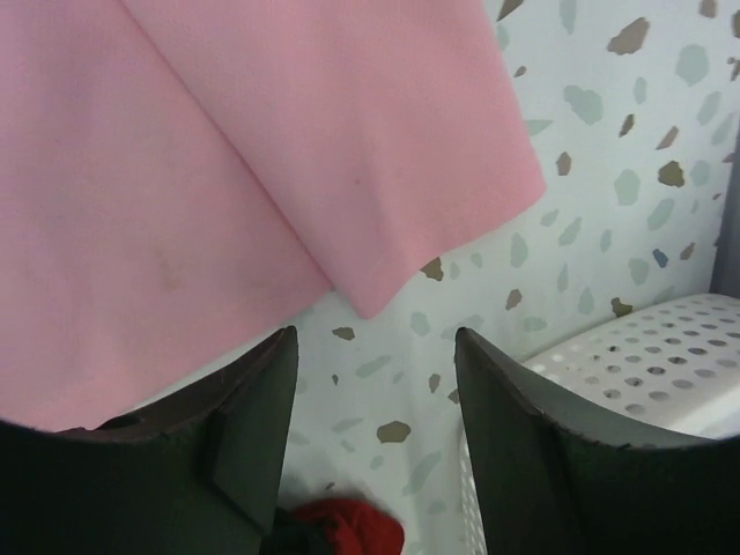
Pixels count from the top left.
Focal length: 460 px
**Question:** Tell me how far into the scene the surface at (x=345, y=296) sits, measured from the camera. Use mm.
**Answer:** 189 mm.

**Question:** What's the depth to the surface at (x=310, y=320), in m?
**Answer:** 0.188 m.

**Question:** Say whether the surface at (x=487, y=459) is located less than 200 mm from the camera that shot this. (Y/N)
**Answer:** Y.

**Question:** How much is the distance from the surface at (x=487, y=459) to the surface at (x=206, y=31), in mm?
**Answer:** 144 mm.

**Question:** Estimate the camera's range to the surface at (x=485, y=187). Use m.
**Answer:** 0.191 m.

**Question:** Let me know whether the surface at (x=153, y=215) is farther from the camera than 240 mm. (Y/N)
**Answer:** N.

